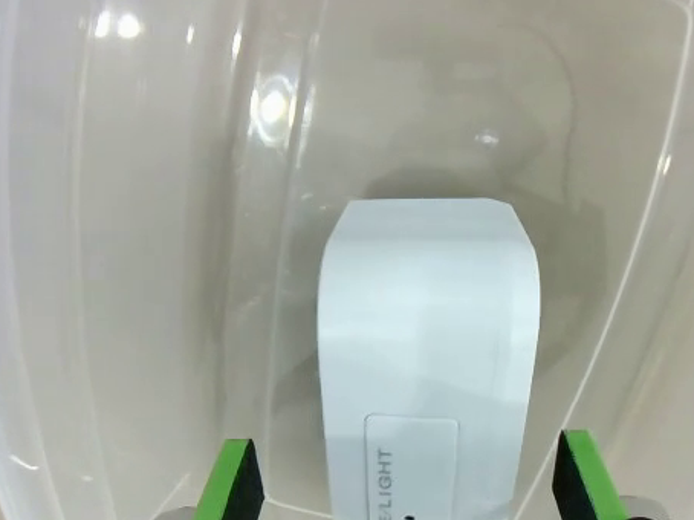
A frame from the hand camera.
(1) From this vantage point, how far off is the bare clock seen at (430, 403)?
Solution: 11.8 cm
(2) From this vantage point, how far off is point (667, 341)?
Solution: 17.7 cm
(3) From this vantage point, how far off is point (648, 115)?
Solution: 15.3 cm
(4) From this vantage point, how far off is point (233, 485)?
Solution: 12.9 cm
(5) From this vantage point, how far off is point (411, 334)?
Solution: 11.3 cm
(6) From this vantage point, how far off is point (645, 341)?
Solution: 17.9 cm
